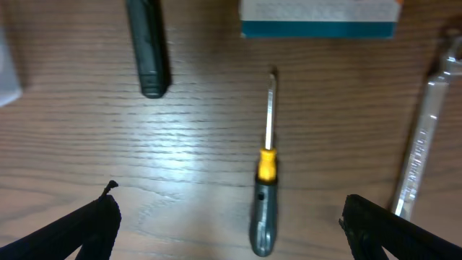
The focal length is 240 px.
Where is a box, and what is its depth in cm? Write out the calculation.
Location: (275, 18)
Edges: (241, 19), (398, 19)
Apparent size = 398 - 241 = 157 px
Physical size ≈ 7.6 cm
Distance = focal length × physical size / apparent size = 240 × 7.6 / 157 = 11.6 cm
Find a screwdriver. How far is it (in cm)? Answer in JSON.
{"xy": [263, 221], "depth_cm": 17.5}
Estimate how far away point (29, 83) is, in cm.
15.6
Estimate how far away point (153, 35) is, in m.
0.131
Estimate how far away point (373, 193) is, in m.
0.184
